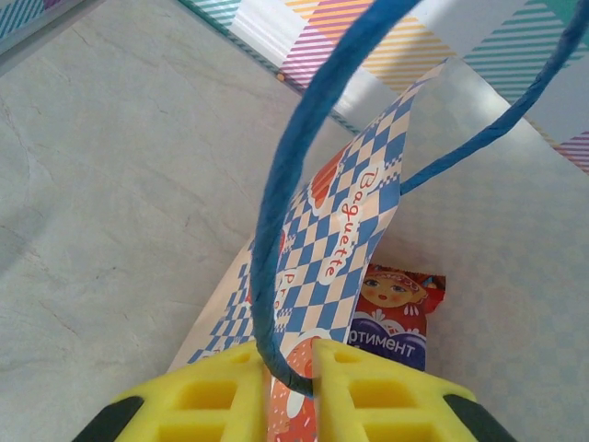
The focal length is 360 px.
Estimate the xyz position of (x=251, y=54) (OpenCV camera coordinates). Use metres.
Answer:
(-0.054, -0.239, 0.513)

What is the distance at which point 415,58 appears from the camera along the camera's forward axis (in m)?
0.45

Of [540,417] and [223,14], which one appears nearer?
[540,417]

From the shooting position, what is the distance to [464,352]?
307 millimetres

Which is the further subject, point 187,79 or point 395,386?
point 187,79

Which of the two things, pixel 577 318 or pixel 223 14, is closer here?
pixel 577 318

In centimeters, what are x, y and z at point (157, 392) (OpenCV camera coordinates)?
(-2.4, 3.1, 6.4)

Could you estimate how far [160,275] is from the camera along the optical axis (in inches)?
13.70

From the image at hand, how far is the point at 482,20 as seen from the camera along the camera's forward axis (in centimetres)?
38.9

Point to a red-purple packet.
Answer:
(398,313)

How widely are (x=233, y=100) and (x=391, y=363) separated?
440 mm

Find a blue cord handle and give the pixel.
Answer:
[276,230]

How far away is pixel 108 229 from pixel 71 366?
0.12m

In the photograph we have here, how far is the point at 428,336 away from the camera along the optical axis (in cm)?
34.2

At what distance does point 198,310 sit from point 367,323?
16.6 centimetres

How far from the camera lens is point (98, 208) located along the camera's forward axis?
1.128ft

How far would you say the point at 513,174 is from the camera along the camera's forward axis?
0.701 ft

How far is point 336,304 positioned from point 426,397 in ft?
0.27

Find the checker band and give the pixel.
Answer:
[345, 244]

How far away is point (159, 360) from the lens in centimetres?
32.2
